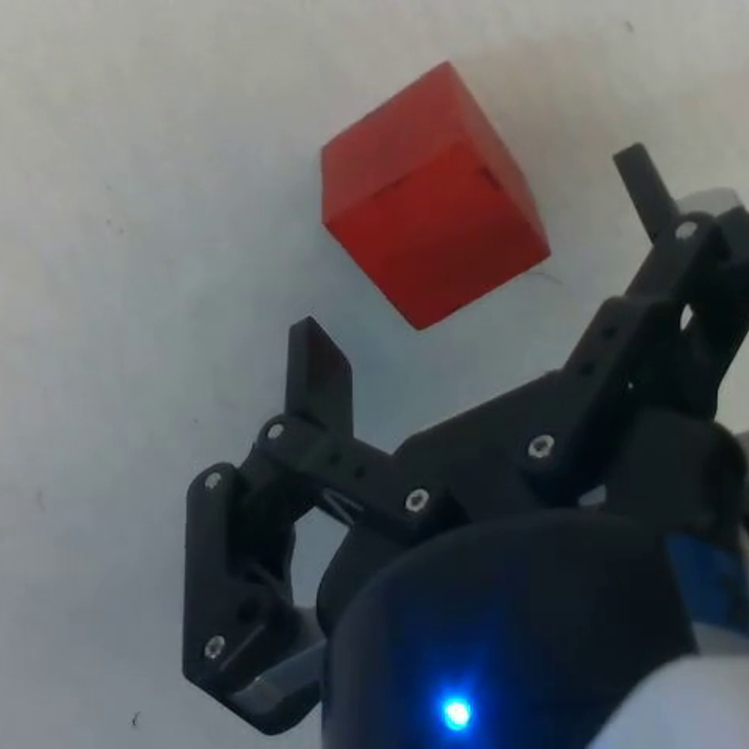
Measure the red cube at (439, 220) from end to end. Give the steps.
Real size ≈ 6.7 cm
Endpoints: (368, 114), (486, 291)
Size in pixels = √((486 - 368)² + (291 - 114)²) = 213 px
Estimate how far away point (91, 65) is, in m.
0.291
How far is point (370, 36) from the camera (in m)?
0.287
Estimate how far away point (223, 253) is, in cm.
33.5
